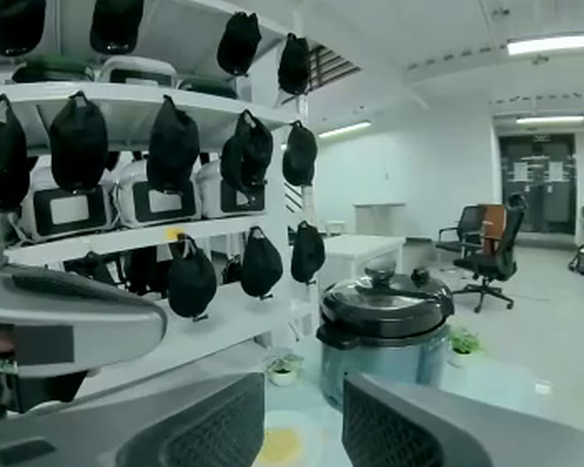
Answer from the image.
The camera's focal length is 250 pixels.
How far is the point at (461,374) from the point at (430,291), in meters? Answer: 0.288 meters
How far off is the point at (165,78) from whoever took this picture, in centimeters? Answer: 85.0 centimeters
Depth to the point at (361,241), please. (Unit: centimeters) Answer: 195.0 centimeters
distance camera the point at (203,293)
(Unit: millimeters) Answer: 717 millimeters
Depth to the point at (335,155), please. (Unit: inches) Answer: 210.7 inches
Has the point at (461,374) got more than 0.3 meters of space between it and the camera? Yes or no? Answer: yes
